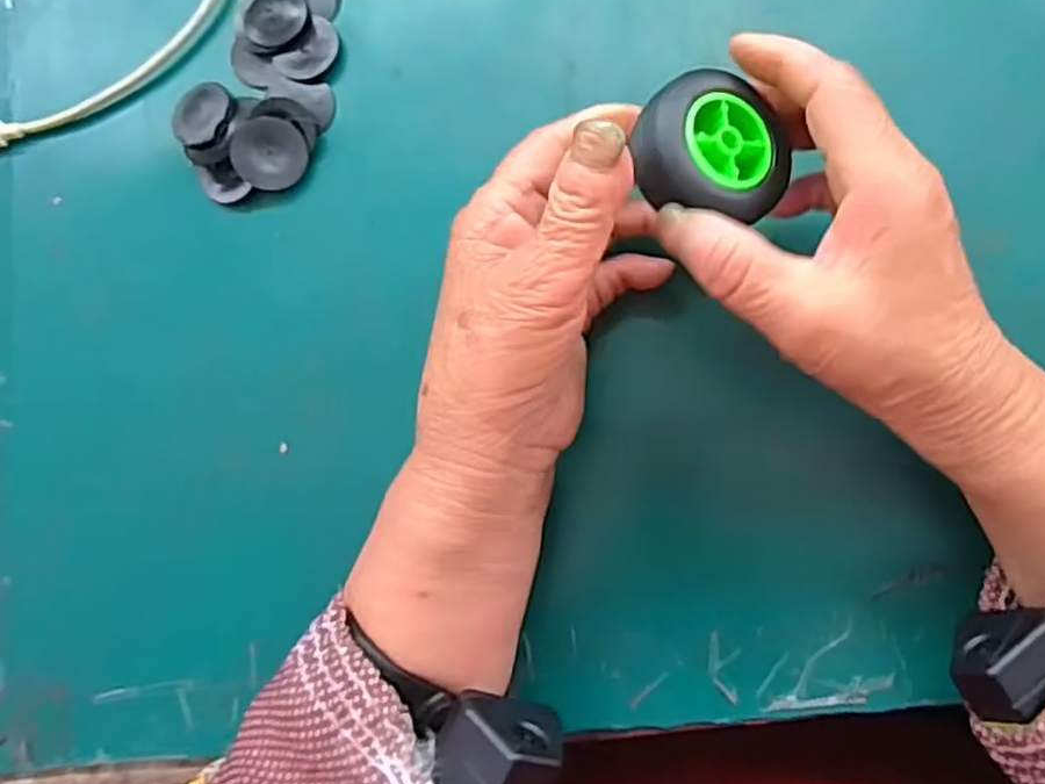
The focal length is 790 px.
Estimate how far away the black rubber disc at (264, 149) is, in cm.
31.9
